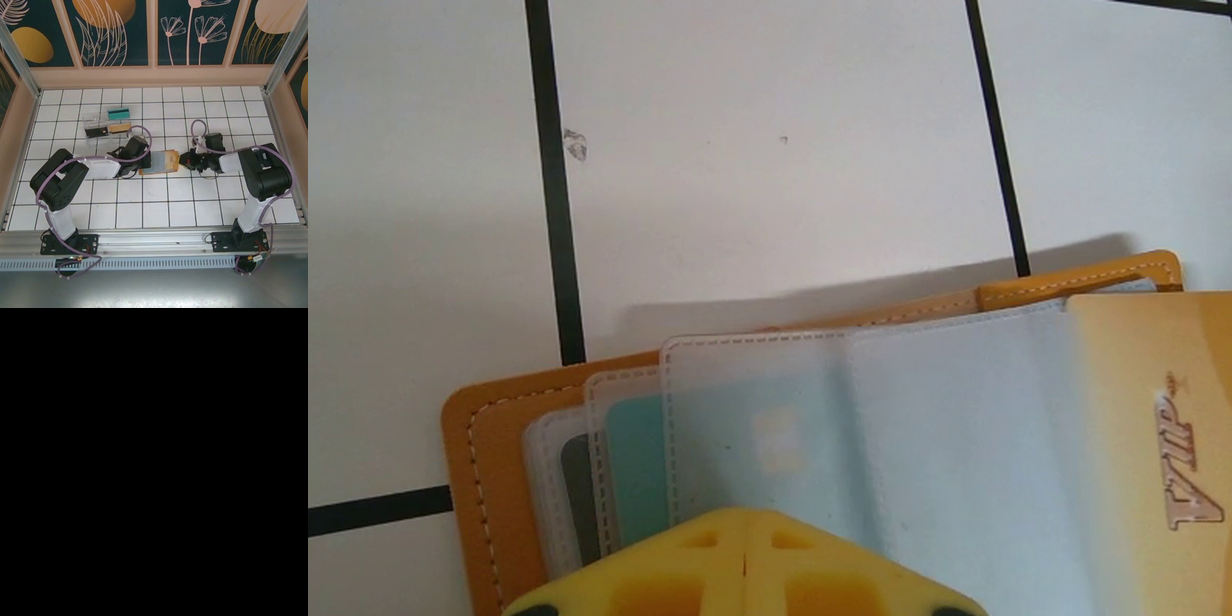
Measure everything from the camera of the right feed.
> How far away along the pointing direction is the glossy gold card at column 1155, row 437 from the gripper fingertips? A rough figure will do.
4 cm
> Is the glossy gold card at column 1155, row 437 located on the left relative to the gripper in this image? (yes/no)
No
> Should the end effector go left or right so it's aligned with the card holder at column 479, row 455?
Left
